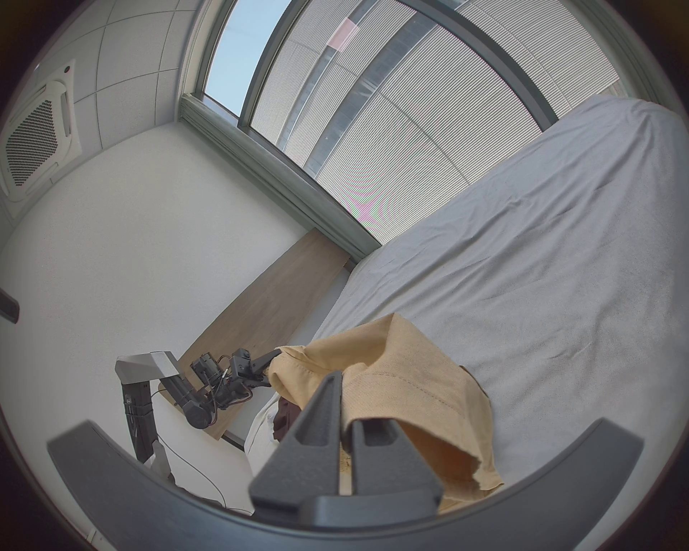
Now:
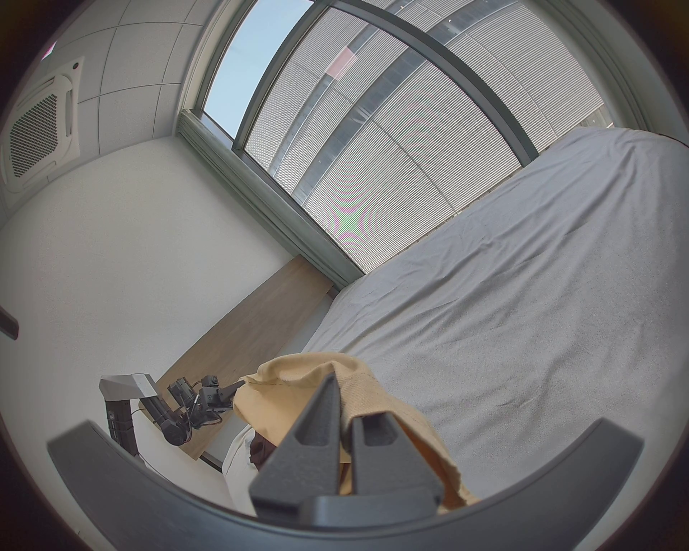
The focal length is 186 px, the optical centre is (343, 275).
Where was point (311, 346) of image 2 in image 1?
[331, 318]
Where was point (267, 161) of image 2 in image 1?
[275, 138]
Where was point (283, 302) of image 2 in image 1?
[301, 276]
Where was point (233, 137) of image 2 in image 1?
[237, 115]
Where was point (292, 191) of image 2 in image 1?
[302, 166]
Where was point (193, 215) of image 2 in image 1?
[204, 195]
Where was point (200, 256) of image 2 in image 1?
[214, 235]
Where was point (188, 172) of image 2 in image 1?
[195, 154]
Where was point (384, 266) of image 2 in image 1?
[403, 235]
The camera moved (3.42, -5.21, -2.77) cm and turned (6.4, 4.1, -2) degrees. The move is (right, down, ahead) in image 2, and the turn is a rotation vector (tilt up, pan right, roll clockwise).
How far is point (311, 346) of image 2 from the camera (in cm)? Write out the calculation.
Match in image 1: (331, 318)
Lens distortion: small
With the camera's turn undone = (331, 318) rotated by (-6.4, -4.1, 2) degrees = (315, 340)
Shift in y = 340 - 346 = -6 px, too small to triangulate
Depth by eye: about 102.4 cm
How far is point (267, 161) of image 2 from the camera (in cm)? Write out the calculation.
Match in image 1: (275, 138)
Lens distortion: too large to triangulate
Depth by eye: about 139.1 cm
